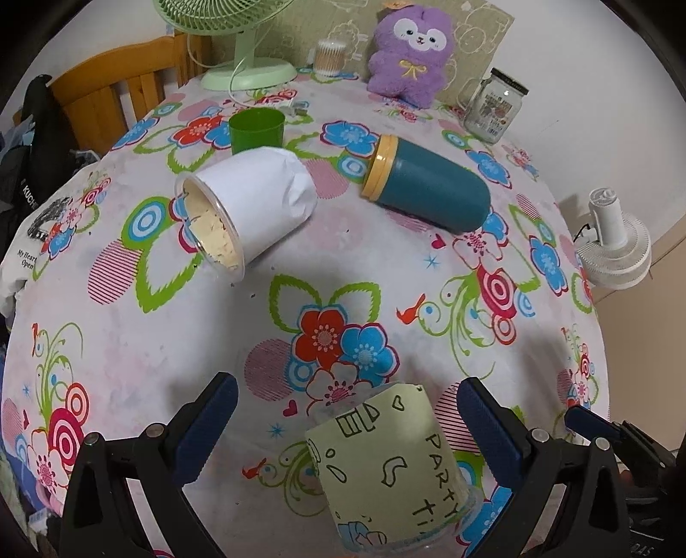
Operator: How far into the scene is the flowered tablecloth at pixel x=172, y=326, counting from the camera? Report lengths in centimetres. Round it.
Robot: 15 centimetres
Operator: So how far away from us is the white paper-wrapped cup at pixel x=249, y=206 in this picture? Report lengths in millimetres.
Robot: 124 millimetres
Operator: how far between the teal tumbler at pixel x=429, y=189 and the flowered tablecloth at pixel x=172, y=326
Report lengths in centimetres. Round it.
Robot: 21 centimetres
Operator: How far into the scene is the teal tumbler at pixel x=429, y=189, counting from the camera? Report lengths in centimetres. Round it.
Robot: 19 centimetres
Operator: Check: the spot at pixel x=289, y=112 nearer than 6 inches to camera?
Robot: nope
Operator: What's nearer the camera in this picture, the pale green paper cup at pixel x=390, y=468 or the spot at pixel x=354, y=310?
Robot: the pale green paper cup at pixel x=390, y=468
